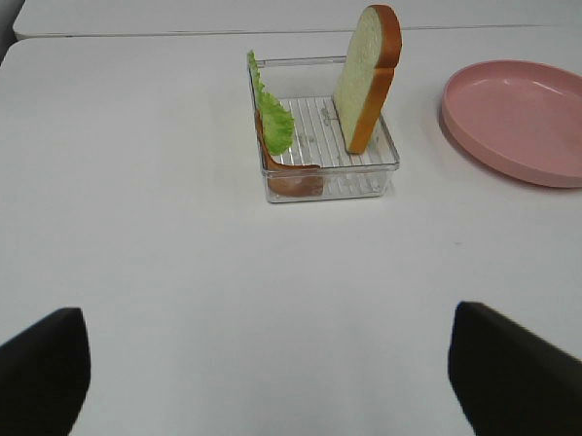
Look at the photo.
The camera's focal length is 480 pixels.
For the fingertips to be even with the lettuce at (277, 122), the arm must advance 414 mm.
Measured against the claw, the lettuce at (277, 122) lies right.
